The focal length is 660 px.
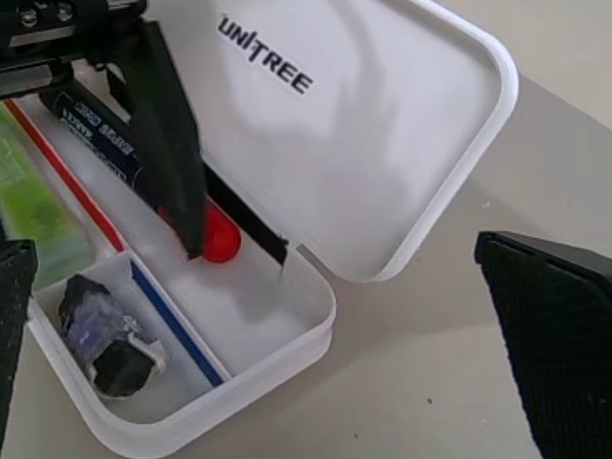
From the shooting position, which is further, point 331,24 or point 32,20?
point 331,24

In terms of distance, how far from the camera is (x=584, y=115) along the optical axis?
0.34 metres

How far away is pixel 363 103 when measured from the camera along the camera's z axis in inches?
8.55

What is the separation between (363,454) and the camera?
19.9cm

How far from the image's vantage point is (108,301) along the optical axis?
0.21 metres

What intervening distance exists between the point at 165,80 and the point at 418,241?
9.2cm

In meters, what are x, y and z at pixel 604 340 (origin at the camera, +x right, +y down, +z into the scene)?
(0.032, 0.012, 0.078)

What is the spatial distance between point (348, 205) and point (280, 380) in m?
0.06

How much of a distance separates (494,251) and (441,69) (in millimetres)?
109

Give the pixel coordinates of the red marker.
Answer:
(212, 231)

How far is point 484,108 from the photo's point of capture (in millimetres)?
193

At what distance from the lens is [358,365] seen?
22.1cm

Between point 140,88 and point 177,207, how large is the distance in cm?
3.9

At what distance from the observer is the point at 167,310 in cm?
21.2

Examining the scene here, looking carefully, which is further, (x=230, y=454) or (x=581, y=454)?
(x=230, y=454)

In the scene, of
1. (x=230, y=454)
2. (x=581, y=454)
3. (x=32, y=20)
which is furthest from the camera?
(x=230, y=454)

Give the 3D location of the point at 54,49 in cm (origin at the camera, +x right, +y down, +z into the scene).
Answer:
(-7.4, -5.4, 18.5)

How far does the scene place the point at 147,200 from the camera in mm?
247
